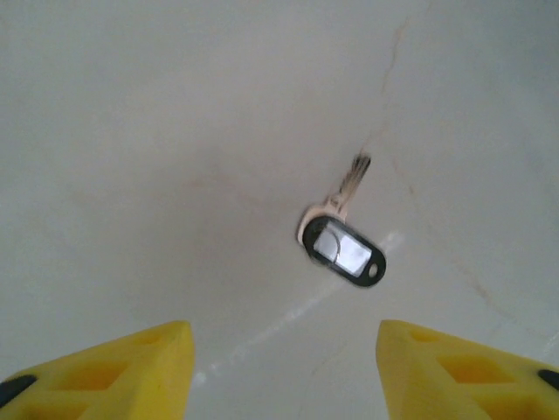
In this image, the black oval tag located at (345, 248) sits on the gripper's right.
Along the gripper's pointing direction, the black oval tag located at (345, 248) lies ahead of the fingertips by 76 mm.
